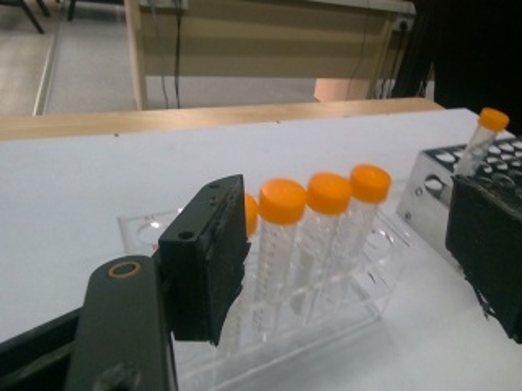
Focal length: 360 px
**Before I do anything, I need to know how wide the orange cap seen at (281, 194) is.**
0.7 inches

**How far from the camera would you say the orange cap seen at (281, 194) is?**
5.9 inches

